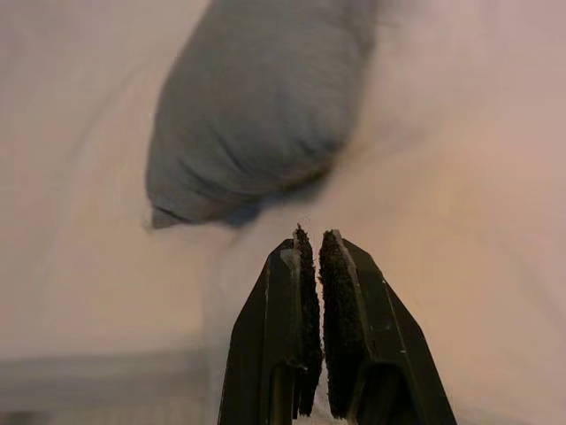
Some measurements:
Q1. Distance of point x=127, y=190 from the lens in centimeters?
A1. ~41.0 centimeters

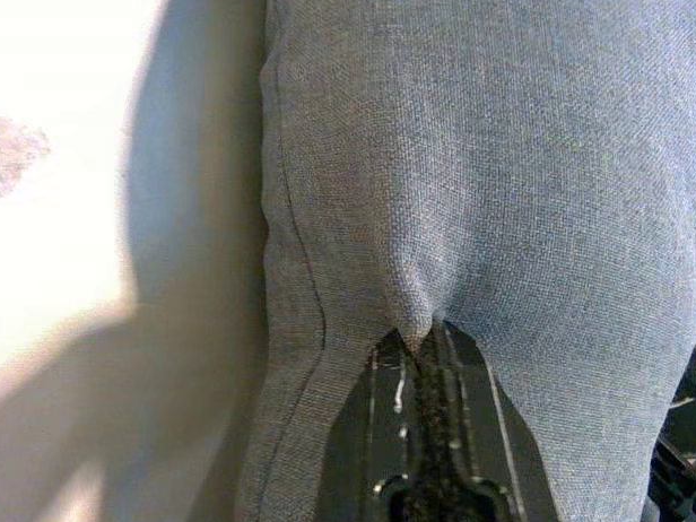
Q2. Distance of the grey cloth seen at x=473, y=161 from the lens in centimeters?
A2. ~10.5 centimeters

